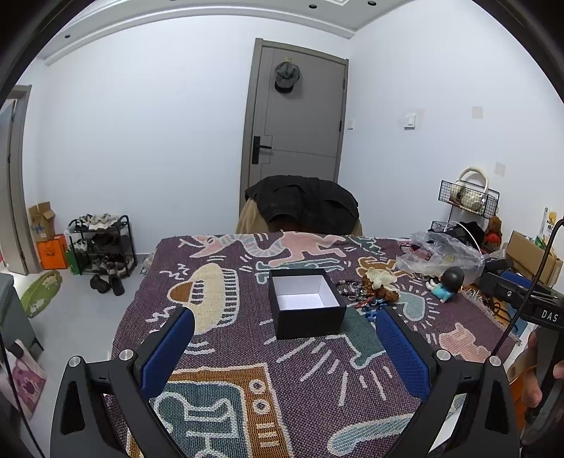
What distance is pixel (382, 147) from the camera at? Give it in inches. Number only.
50.6
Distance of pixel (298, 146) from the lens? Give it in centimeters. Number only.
172.0
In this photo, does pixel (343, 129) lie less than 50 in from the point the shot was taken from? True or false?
False
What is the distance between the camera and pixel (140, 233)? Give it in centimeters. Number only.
164.5
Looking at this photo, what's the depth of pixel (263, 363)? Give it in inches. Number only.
10.4
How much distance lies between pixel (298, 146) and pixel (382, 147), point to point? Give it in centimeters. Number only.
73.0
